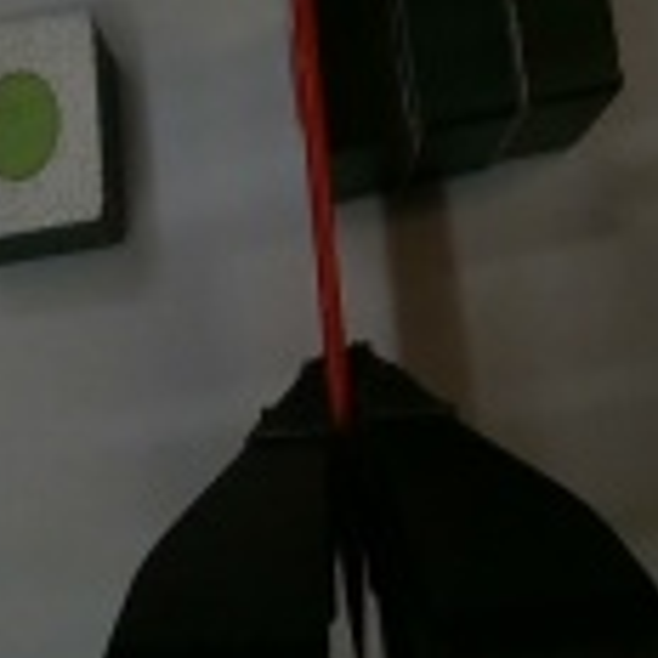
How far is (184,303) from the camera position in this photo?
0.212m

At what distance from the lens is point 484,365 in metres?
0.210

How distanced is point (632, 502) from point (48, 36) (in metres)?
0.156

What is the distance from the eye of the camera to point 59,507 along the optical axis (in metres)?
0.209

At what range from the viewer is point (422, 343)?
0.687 ft

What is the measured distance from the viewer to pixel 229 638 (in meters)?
0.076

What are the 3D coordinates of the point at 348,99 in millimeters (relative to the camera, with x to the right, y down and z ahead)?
(4, -34, 171)

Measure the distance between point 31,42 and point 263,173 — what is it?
0.191 ft

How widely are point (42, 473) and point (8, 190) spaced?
53 millimetres

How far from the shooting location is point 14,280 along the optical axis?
0.695 ft

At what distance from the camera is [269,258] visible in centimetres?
21.2

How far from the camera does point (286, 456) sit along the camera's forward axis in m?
0.103

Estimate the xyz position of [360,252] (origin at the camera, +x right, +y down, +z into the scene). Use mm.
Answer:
(7, -14, 211)

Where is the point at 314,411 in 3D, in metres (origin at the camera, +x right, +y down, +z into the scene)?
(-0.002, 0.008, 0.114)

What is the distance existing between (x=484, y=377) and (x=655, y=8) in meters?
0.082

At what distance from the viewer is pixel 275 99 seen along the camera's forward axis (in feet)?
0.703

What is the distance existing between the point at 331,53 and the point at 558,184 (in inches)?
2.79
